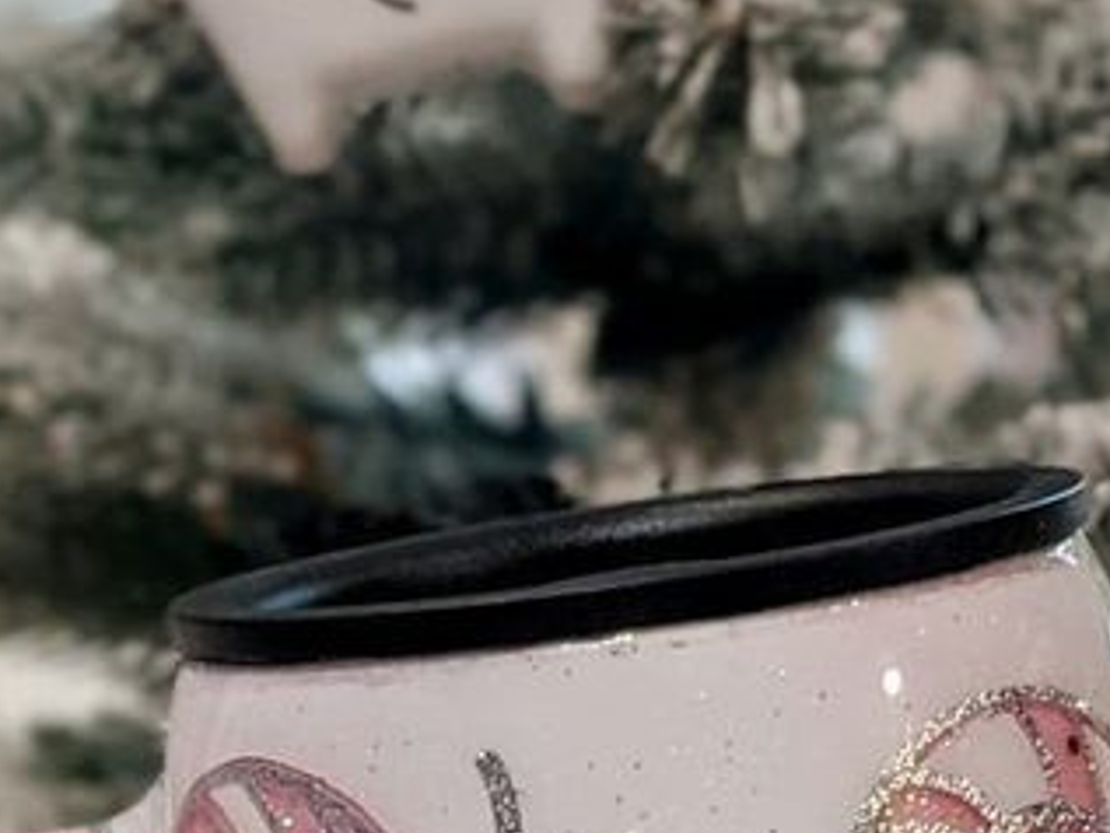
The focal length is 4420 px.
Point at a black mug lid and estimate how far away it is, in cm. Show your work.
Location: (635, 565)
Edges: (173, 628), (1083, 502)
Apparent size = √((1083 - 173)² + (628 - 502)²) = 919 px
Physical size ≈ 7.9 cm
Distance = focal length · physical size / apparent size = 4420 · 7.9 / 919 = 38.0 cm
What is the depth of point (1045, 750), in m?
0.37
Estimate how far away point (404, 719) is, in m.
0.36
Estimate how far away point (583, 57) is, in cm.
43.2
